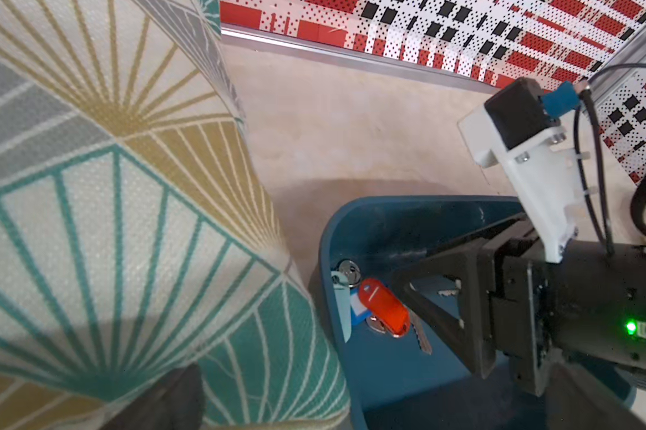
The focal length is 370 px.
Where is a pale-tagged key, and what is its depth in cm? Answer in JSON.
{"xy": [420, 336], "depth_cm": 29.0}
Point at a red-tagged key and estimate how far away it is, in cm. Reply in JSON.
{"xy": [379, 299], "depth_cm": 28.3}
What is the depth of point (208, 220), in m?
0.140
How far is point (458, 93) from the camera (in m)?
0.554
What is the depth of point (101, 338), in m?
0.110
